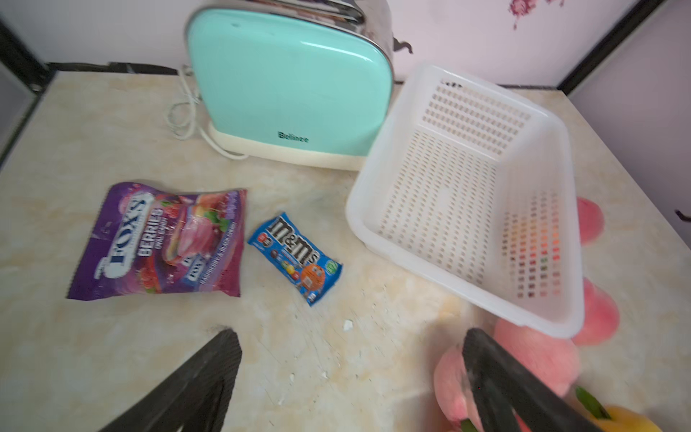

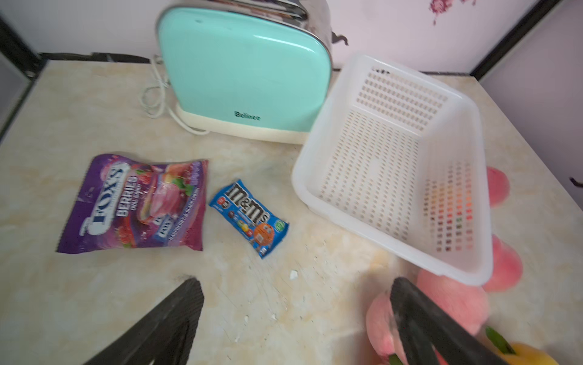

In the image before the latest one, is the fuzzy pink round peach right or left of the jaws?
Right.
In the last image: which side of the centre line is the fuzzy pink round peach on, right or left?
Right.
